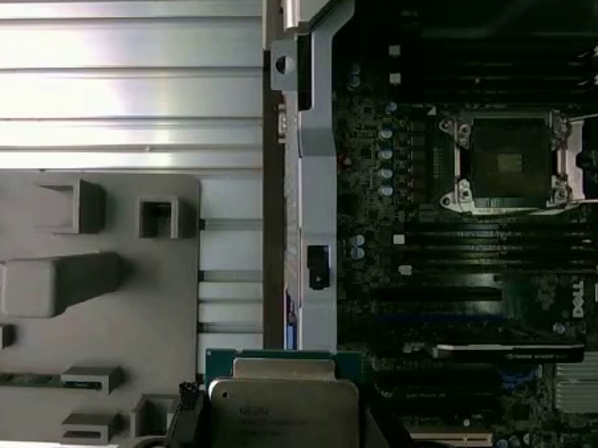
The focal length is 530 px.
line length the grey fixture tray @ (56, 310) to the spot at (117, 411) (inches): 6
camera range to the grey fixture tray @ (56, 310) (inches): 10
distance camera to the cpu @ (284, 444) (inches): 6
the cpu @ (284, 444)–the spot at (301, 101) distance (inches): 6
farther from viewpoint the spot at (389, 208) vs the spot at (301, 101): spot at (389, 208)
the spot at (462, 121) depth from viewpoint (inches): 16
camera range to the spot at (117, 411) (inches): 15
